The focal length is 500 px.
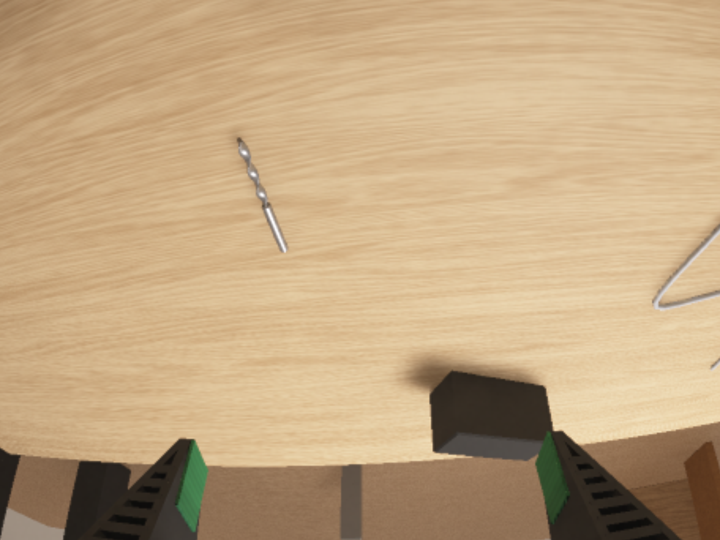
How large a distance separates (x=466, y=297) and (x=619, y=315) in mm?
100

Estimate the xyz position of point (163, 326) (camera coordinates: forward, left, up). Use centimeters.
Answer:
(28.5, 11.9, -3.3)

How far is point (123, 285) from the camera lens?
0.26 m

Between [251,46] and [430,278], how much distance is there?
0.14 m

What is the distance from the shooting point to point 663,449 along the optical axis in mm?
2124

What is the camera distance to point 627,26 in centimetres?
14.5

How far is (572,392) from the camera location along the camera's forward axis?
13.45 inches

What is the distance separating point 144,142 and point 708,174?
0.25 meters

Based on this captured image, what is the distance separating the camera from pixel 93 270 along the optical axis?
0.811 ft

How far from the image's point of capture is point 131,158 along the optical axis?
194 mm

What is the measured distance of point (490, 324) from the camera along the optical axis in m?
0.28

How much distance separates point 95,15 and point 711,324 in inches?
14.81

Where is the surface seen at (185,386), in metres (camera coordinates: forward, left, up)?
(0.341, 0.128, -0.083)

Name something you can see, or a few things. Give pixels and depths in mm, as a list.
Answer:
- block [488, 417]: 299 mm

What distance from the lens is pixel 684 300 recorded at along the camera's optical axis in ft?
0.83
